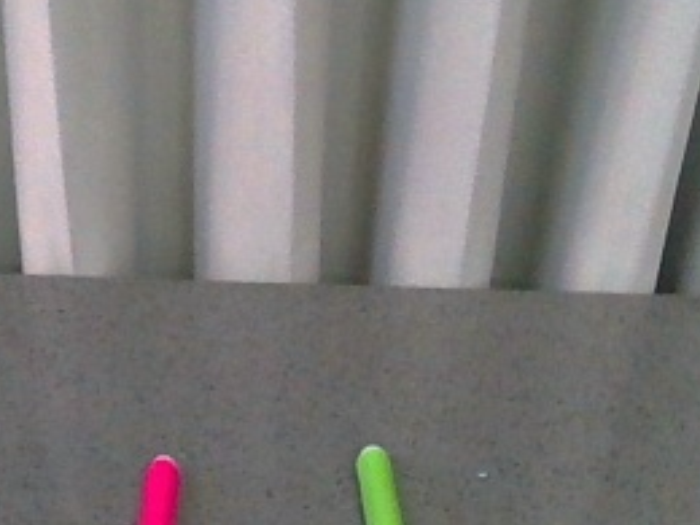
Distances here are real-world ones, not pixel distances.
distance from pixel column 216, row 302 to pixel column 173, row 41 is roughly 157 mm
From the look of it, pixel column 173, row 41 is 622 mm from the camera.
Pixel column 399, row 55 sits 622 mm from the camera.
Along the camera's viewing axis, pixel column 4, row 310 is 607 mm out.
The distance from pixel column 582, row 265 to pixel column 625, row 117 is 103 mm.
